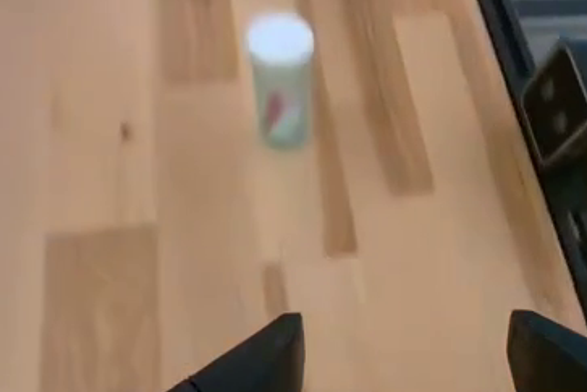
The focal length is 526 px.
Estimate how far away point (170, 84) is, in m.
0.26
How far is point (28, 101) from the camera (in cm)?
24.6
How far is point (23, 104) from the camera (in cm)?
24.5
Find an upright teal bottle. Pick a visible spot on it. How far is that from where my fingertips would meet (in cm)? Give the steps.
Where the fingertips would meet: pixel (406, 336), depth ≈ 11.0 cm
Upright teal bottle: pixel (280, 79), depth ≈ 20.6 cm
Ahead = object depth - fingertip depth = 20.6 - 11.0 = 9.6 cm
Right of the fingertips ≈ -4.1 cm
Down from the fingertips ≈ -8.4 cm
Straight-line distance = sqrt(ahead^2 + right^2 + down^2) = sqrt(9.6^2 + (-4.1)^2 + (-8.4)^2) = 13.4 cm
